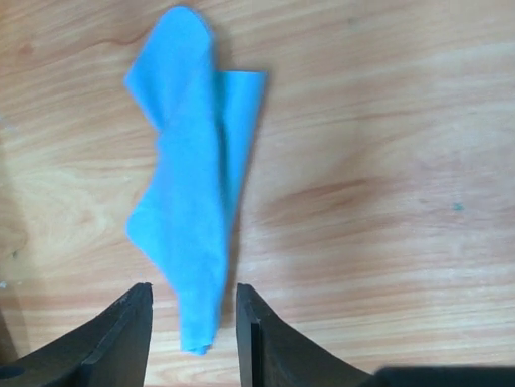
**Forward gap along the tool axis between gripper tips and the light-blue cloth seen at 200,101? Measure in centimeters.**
7.3 cm

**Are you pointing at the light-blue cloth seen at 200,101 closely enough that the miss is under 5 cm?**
Yes

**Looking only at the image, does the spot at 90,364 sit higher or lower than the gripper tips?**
Lower

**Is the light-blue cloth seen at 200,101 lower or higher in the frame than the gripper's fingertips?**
Higher

